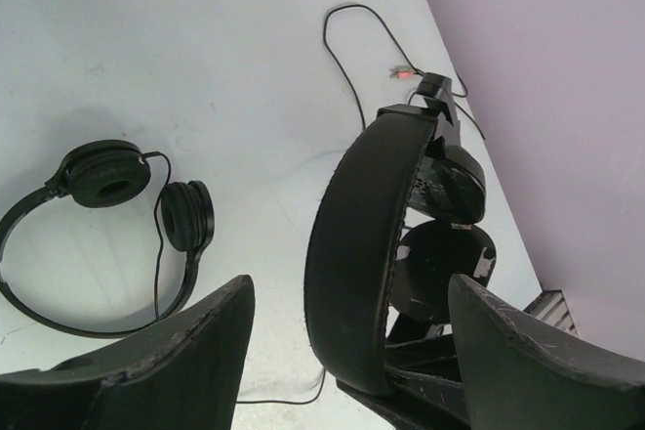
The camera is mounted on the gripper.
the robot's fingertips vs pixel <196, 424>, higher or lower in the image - Higher.
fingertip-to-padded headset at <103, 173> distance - 30 cm.
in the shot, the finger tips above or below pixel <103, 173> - Below.
